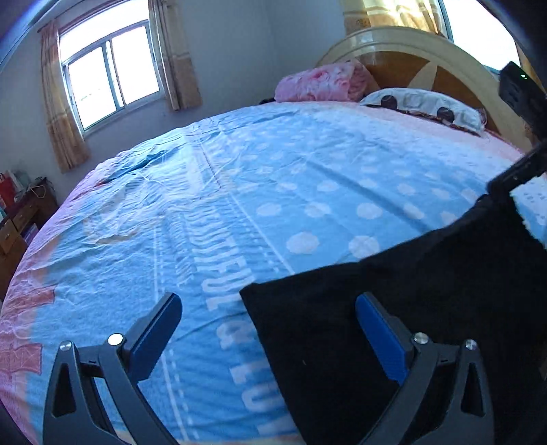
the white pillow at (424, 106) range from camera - 21.5 inches
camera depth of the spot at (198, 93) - 63.6 inches
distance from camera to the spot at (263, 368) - 4.6 inches
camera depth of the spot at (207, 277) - 7.3 inches
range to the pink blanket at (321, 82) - 36.6 inches
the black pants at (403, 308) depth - 3.9 inches
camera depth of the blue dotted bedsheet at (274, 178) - 12.3 inches
